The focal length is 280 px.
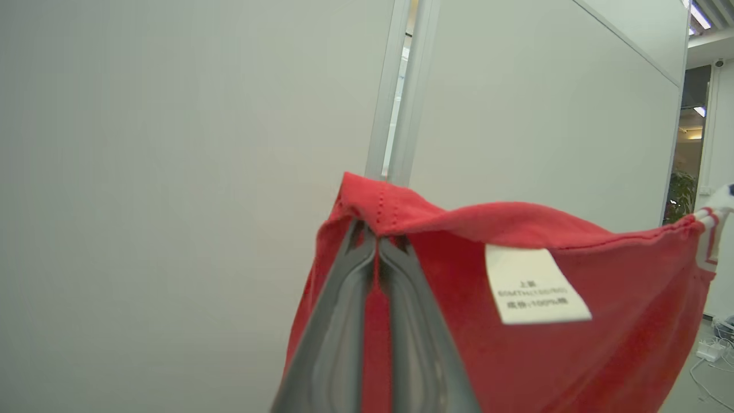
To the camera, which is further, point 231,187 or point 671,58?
point 671,58

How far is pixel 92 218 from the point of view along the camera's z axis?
0.305m

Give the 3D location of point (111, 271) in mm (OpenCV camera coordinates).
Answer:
(-300, 87, 316)

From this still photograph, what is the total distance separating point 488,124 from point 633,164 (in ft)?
1.717

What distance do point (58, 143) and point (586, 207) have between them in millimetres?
932

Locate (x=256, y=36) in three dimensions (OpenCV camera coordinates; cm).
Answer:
(-14.2, -20.7, 35.4)

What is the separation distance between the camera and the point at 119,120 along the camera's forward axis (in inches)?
12.10

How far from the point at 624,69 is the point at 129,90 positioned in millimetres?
986

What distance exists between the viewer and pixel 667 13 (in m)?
0.706

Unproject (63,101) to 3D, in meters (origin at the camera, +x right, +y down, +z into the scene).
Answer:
(-0.330, -0.104, 0.286)

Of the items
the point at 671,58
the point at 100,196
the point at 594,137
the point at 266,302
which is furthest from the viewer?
the point at 671,58

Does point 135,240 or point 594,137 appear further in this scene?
point 594,137

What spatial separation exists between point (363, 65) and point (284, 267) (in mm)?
317

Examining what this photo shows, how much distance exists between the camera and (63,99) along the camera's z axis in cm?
28.5

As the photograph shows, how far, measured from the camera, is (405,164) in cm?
45.5

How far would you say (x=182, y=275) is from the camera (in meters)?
0.345

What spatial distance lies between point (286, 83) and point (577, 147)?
2.054ft

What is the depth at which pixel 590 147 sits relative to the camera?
628mm

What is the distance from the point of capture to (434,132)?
0.469 meters

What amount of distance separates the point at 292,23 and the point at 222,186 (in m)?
0.235

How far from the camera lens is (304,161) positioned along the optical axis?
39.2 centimetres

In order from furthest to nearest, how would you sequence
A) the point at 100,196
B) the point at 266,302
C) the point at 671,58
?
the point at 671,58 → the point at 266,302 → the point at 100,196

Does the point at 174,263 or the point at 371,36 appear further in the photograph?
the point at 371,36
